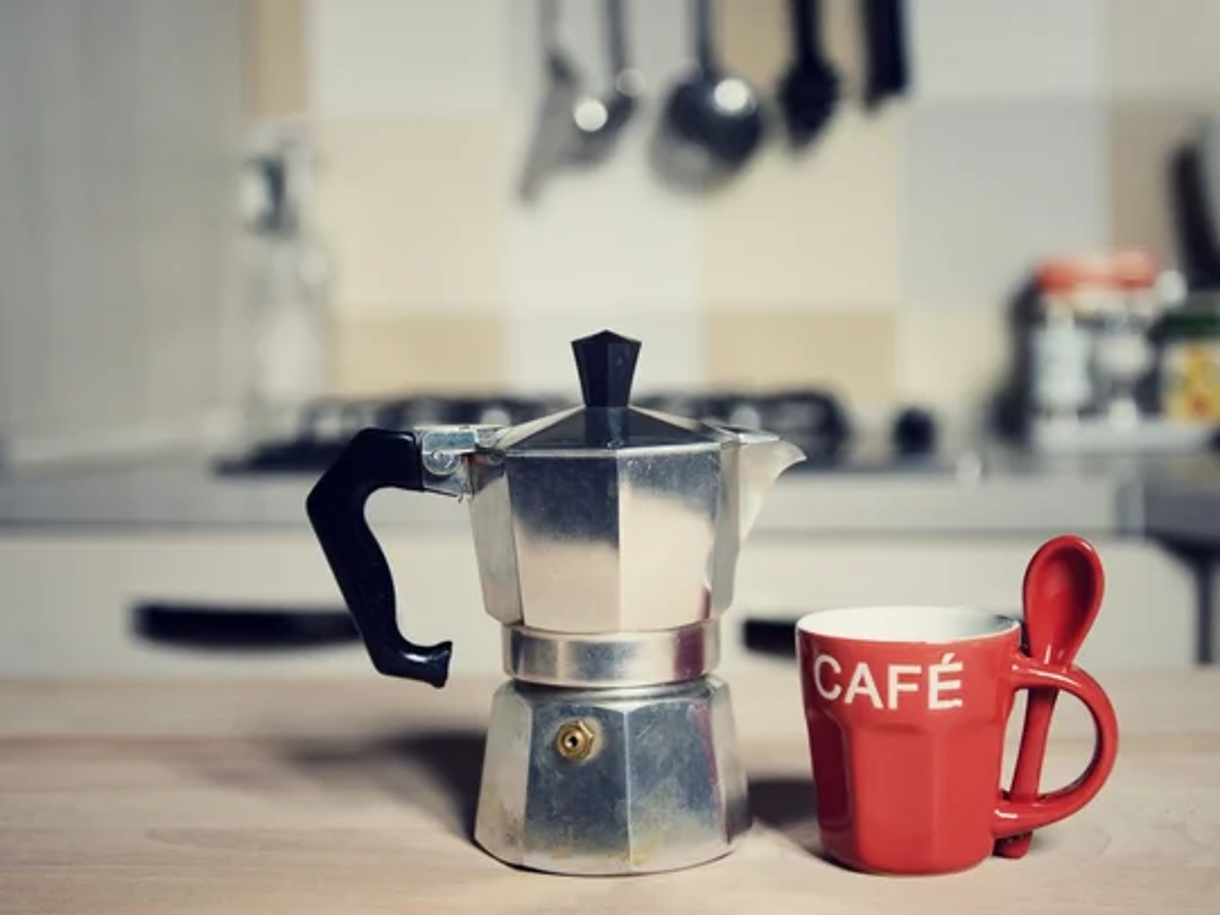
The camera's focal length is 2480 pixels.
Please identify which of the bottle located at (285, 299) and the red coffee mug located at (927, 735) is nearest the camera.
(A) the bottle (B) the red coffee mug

(B) the red coffee mug

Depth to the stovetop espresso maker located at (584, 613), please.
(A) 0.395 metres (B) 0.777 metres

(B) 0.777 metres

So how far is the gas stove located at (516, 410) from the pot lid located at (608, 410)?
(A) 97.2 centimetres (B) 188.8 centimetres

(A) 97.2 centimetres

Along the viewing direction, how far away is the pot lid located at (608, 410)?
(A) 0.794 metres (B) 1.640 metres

(A) 0.794 metres

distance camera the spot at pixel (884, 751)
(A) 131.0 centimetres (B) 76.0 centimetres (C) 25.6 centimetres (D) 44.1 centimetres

(B) 76.0 centimetres

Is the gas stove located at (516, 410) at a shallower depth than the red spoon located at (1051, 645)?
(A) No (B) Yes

(A) No

